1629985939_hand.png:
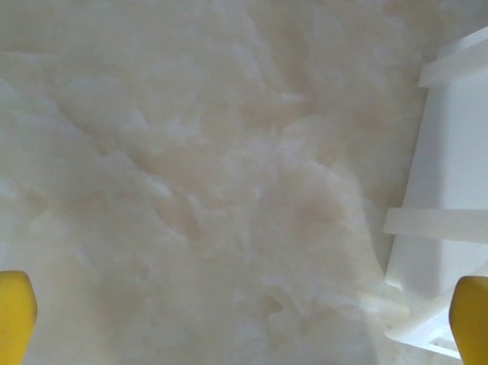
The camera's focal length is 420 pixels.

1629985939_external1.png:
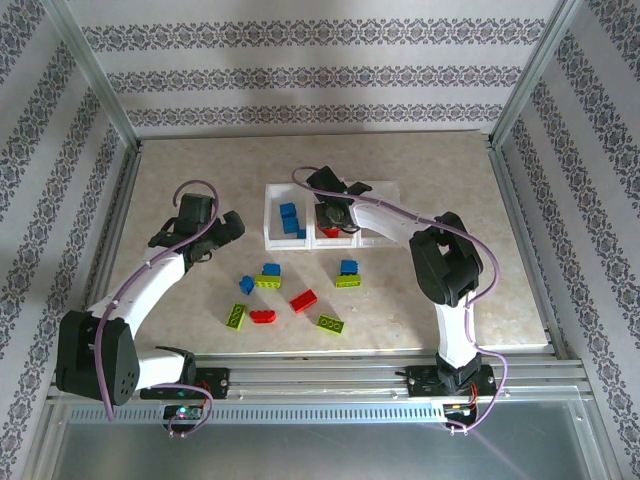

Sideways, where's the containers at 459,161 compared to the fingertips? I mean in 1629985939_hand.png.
10.6 centimetres right
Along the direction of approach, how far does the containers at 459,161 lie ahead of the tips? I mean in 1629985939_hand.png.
Approx. 11.0 centimetres
